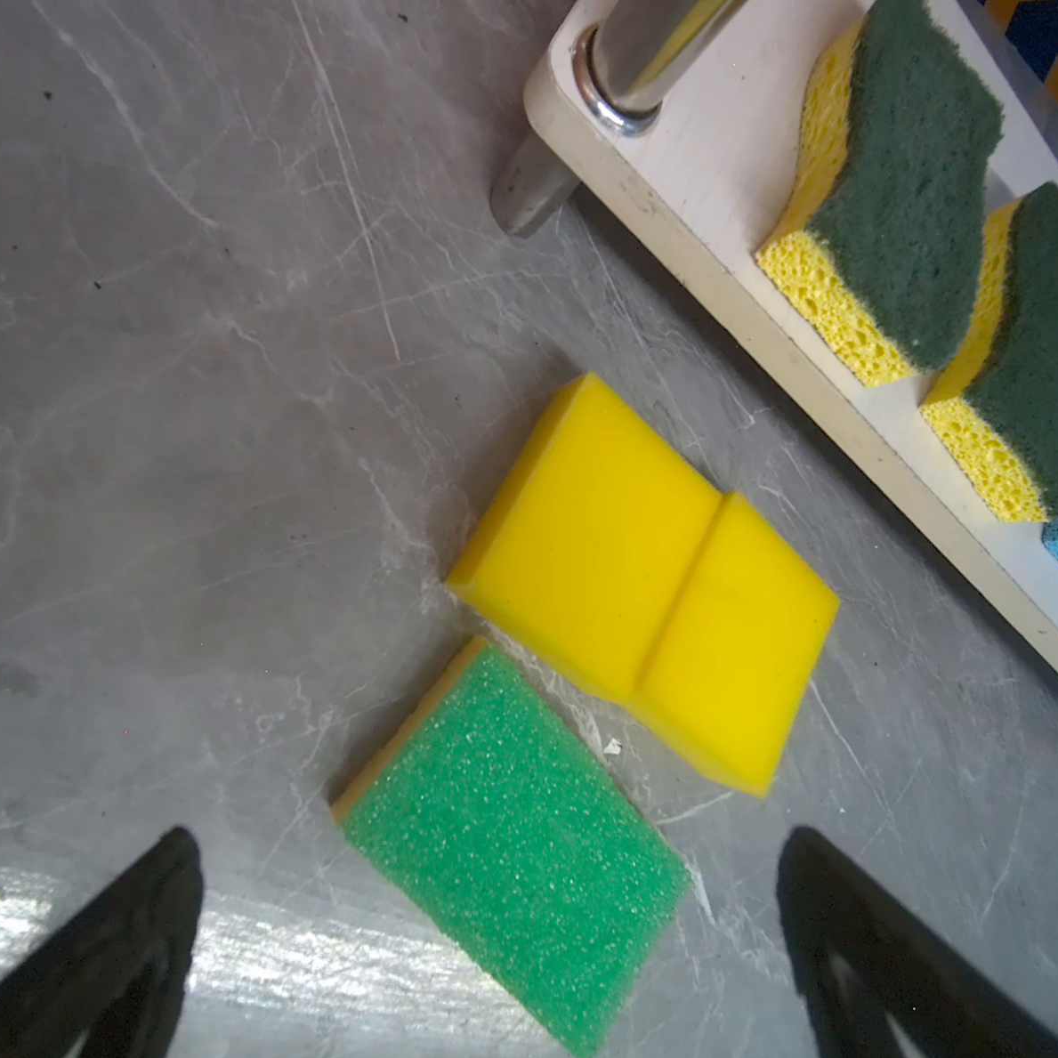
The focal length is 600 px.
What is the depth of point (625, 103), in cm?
17.0
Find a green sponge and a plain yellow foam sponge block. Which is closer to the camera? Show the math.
Green sponge: at (481, 810), depth ≈ 18.8 cm
Plain yellow foam sponge block: at (624, 569), depth ≈ 21.1 cm
Depths: 18.8 < 21.1
Answer: green sponge
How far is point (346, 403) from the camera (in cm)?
19.9
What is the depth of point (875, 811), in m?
0.29
